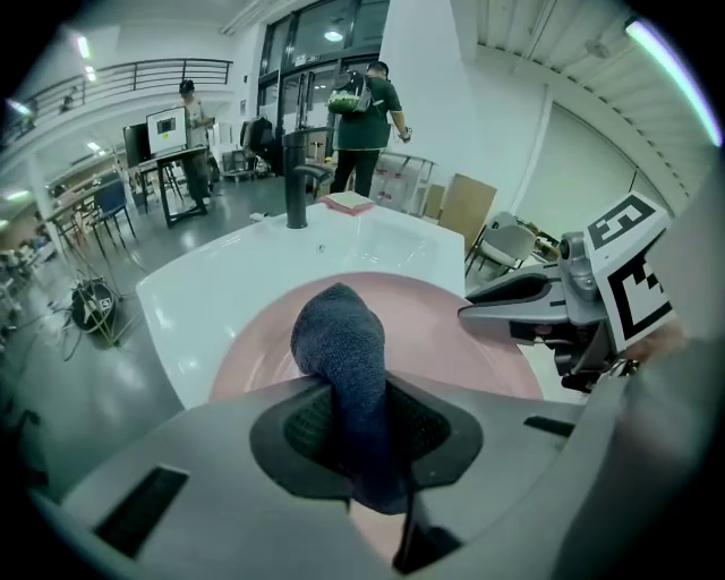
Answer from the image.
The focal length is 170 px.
Which is closest to the camera between the dark blue cloth seen at <340, 340> and point <231, 293>?
(1) point <231, 293>
(2) the dark blue cloth seen at <340, 340>
=> (2) the dark blue cloth seen at <340, 340>
i need the depth for point <359, 418>
(1) 1 in
(2) 3 in
(3) 7 in
(4) 2 in
=> (2) 3 in
Which is nearer to us in this shot, point <214, 269> or point <495, 159>?
(1) point <495, 159>
(2) point <214, 269>
=> (2) point <214, 269>
which is deeper point <446, 204> or point <227, 207>
(1) point <227, 207>
(2) point <446, 204>
=> (2) point <446, 204>
How far does the camera sit from point <375, 156>?
(1) 55 in
(2) 27 in
=> (1) 55 in
